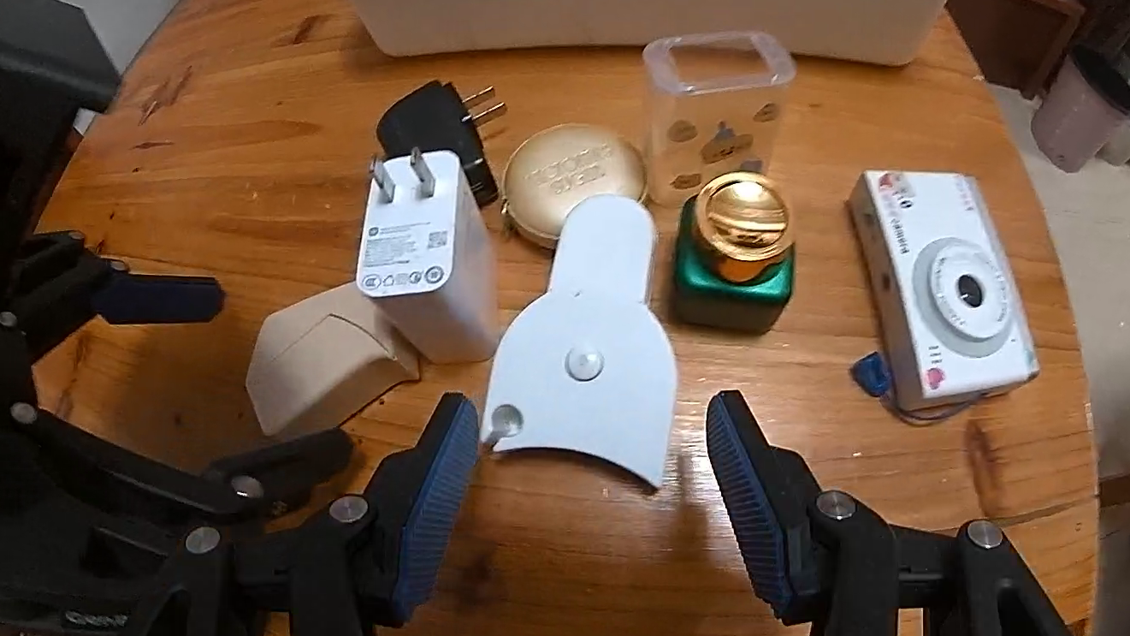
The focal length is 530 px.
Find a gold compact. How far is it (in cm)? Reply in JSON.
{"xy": [569, 163], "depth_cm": 18.6}
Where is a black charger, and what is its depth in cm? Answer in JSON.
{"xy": [426, 120], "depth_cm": 19.3}
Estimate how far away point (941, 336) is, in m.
0.14
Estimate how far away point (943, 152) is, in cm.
20.4
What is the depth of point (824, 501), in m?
0.08
